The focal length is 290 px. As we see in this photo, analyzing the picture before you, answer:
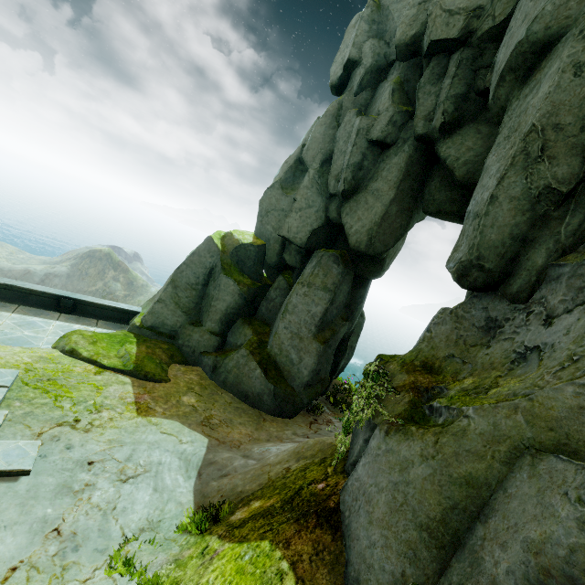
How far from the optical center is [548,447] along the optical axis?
3328mm

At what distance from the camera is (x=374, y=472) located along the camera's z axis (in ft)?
14.7

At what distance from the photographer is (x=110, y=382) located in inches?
365

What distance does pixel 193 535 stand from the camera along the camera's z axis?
539 centimetres

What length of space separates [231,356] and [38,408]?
6059 mm

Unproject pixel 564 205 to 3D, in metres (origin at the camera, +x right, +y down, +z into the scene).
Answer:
(4.84, -1.55, 5.20)

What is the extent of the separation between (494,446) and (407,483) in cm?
122

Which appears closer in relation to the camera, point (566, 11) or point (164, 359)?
point (566, 11)

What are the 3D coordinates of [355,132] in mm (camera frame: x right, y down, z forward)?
(2368, -6067, 11062)

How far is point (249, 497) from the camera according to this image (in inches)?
238

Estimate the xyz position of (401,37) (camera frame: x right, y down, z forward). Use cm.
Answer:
(377, -882, 1010)

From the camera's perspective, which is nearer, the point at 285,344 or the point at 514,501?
the point at 514,501

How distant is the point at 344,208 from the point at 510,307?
7358 mm

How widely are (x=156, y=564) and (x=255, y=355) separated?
7181mm

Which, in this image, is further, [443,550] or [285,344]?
[285,344]

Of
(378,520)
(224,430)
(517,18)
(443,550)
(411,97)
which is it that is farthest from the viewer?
(411,97)

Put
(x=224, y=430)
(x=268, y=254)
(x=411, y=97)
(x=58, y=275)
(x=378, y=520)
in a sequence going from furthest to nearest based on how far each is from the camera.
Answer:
(x=58, y=275) → (x=268, y=254) → (x=411, y=97) → (x=224, y=430) → (x=378, y=520)

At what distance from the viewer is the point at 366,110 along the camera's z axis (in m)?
12.3

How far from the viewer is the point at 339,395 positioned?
1521 centimetres

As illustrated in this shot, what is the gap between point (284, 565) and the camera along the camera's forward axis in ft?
13.2

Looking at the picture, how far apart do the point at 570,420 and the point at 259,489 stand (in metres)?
5.49

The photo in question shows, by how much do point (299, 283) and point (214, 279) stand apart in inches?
167

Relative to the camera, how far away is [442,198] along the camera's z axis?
31.7 feet
